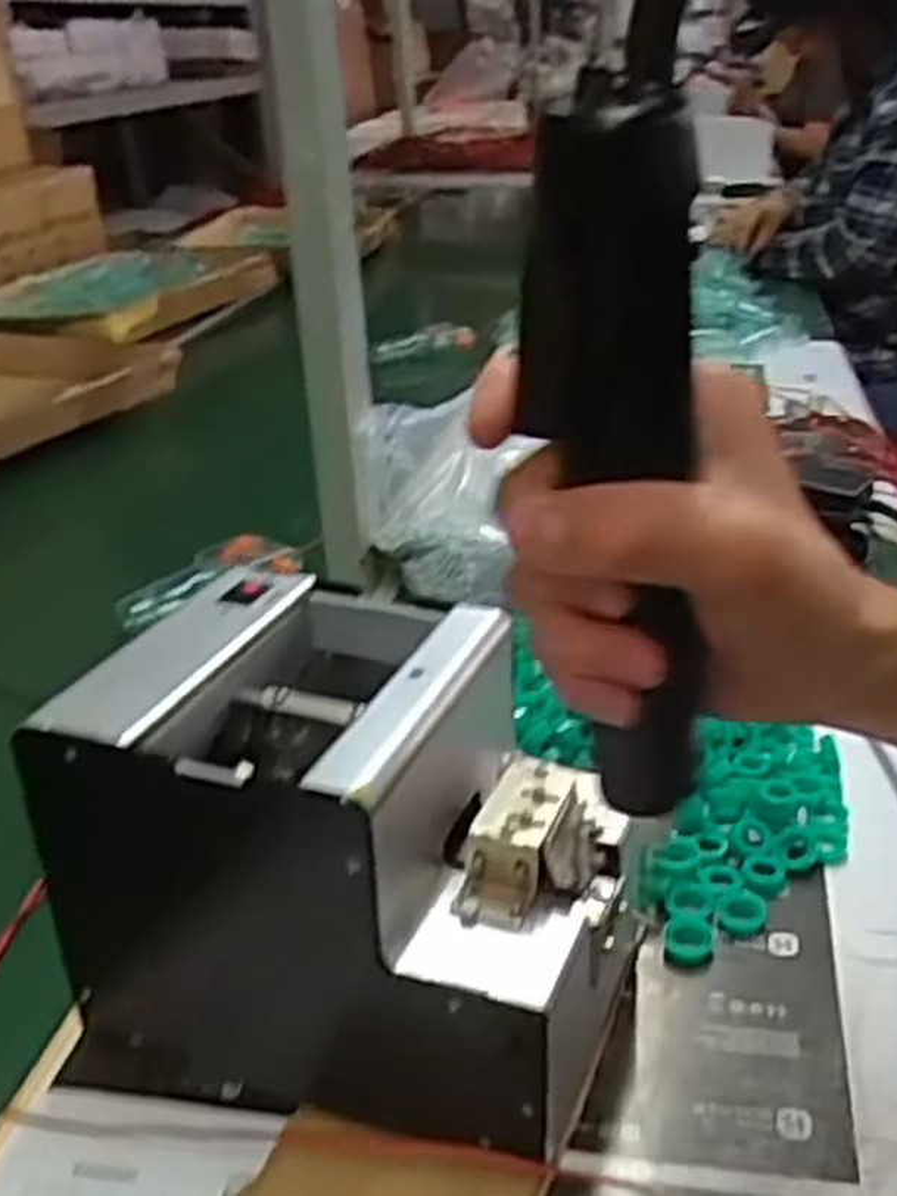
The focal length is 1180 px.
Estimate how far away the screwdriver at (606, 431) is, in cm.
31.0
